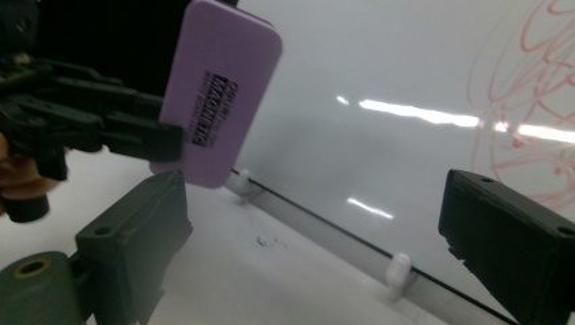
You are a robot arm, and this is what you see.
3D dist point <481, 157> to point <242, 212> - 210 mm.
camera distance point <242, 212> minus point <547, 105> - 130 mm.
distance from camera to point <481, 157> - 183 mm.
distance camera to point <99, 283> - 61 mm.
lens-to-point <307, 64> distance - 279 mm.
